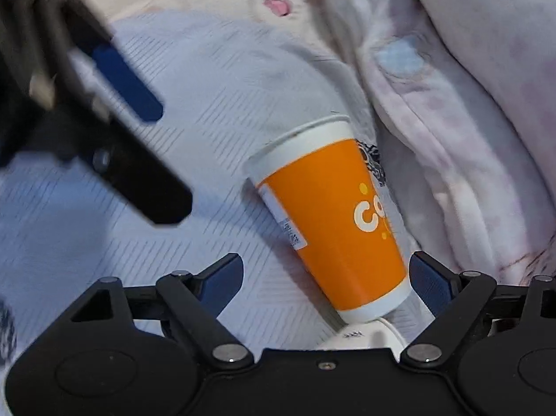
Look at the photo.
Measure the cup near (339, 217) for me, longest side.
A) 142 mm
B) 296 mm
A

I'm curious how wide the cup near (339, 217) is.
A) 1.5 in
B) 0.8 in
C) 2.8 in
C

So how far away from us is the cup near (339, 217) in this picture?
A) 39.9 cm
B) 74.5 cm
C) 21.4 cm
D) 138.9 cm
C

